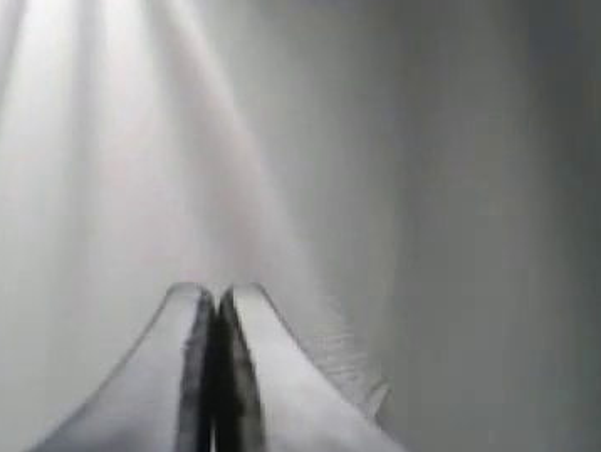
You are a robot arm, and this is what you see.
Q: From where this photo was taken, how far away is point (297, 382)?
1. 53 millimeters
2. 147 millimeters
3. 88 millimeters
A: 3
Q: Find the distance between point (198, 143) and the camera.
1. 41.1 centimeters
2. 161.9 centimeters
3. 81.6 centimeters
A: 3
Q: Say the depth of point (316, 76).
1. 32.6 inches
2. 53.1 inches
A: 1
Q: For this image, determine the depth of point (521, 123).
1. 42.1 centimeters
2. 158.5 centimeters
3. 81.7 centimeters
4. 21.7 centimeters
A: 3
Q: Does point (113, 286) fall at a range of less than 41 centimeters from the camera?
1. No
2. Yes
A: 1
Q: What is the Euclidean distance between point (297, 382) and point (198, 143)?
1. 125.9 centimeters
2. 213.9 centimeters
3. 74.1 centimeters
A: 3
